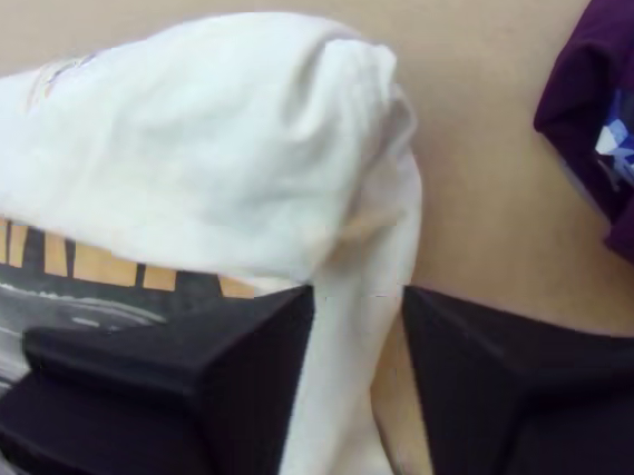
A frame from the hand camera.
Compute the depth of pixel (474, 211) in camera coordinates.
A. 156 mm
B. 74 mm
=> A
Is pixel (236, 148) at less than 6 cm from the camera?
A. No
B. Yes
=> A
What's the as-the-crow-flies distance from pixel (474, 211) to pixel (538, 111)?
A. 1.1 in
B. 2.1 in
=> B
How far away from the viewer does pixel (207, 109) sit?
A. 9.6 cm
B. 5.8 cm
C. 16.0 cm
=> A
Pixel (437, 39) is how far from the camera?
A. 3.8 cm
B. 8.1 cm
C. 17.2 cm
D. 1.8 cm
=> C
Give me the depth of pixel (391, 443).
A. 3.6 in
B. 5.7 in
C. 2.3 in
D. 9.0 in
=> B
